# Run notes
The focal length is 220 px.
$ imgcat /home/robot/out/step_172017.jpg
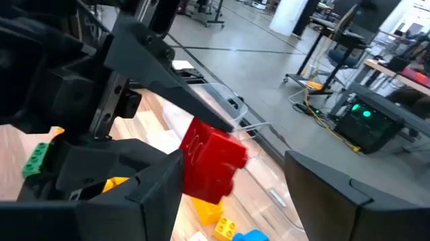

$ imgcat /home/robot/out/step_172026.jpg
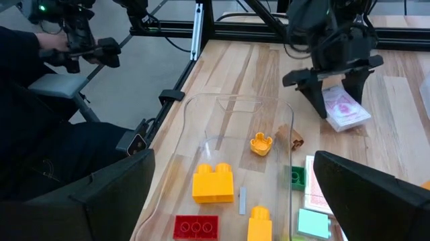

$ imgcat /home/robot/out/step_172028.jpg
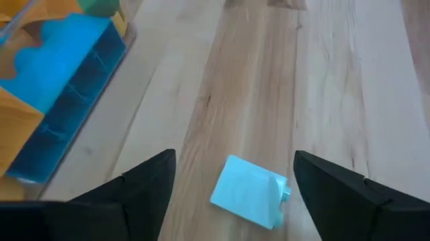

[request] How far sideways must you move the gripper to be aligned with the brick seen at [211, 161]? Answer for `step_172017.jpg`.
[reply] 0.012 m to the left, approximately.
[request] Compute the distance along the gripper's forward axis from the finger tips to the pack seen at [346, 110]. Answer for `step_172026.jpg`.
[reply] Around 0.292 m forward.
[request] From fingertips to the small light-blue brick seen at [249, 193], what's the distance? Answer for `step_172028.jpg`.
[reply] It's 0.035 m.
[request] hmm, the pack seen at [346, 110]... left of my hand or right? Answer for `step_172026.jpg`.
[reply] The pack seen at [346, 110]? right.
